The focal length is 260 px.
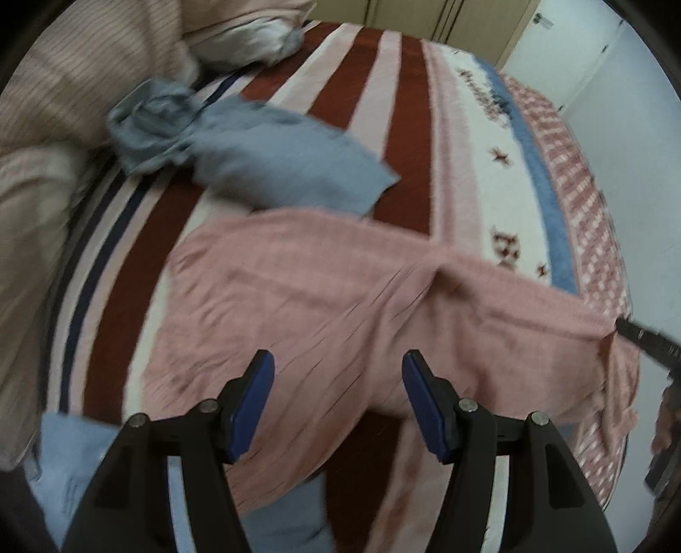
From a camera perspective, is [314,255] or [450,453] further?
[314,255]

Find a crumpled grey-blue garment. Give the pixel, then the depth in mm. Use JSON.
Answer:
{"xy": [238, 149], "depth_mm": 221}

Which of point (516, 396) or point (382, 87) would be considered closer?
point (516, 396)

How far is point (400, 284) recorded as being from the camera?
0.185 metres

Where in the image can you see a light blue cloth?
(72, 468)

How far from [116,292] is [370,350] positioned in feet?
0.983

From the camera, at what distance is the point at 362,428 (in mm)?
213

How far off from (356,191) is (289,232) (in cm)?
8.3

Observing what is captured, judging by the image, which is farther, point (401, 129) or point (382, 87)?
point (382, 87)

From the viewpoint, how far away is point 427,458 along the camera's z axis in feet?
0.683

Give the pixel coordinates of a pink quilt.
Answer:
(55, 111)

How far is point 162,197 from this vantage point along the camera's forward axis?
0.286 meters

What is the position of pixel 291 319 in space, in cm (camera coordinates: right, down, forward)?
(-4.1, 3.0, 23.0)

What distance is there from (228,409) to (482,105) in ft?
2.288

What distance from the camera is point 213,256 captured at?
23.5cm

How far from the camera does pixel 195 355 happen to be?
0.197 meters

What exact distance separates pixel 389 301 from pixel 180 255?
7.96 inches

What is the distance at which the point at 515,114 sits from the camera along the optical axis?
0.452 metres

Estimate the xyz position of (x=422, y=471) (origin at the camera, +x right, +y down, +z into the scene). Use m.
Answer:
(0.084, 0.185, 0.203)

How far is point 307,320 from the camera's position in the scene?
23.5 cm
